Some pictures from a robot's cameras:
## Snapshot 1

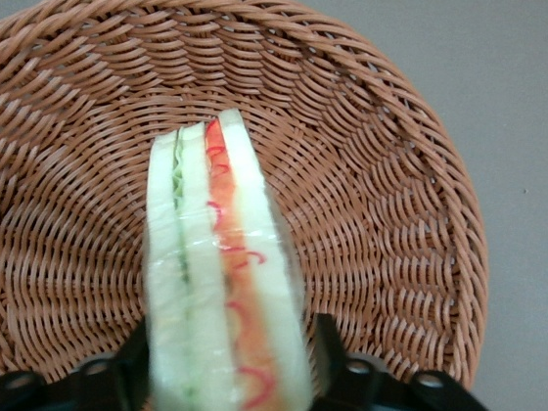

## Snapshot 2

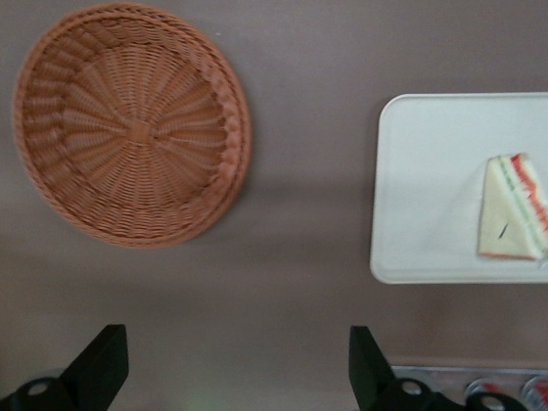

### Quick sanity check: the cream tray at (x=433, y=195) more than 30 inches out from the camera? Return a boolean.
false

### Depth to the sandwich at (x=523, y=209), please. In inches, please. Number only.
19.5

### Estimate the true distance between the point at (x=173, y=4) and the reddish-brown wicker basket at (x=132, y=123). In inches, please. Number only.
6.2

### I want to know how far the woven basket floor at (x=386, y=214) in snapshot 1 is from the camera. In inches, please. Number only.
8.5

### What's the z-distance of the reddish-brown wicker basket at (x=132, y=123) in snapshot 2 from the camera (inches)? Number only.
19.5

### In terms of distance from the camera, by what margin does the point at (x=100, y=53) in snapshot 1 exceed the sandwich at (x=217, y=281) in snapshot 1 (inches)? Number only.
2.1

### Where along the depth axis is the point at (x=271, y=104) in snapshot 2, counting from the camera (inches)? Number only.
19.7

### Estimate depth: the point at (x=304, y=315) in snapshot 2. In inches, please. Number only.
23.0

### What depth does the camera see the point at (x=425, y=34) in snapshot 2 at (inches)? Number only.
18.8

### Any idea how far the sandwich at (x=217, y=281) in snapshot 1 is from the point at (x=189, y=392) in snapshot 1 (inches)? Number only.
1.4

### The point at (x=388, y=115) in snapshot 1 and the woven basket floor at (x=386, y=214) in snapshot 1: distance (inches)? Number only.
2.3

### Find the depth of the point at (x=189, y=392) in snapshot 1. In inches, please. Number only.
4.5

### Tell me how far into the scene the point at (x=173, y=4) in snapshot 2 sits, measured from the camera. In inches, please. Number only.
18.5

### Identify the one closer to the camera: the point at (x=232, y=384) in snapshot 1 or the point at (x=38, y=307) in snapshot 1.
point at (x=232, y=384) in snapshot 1

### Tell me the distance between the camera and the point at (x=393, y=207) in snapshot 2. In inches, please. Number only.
21.0

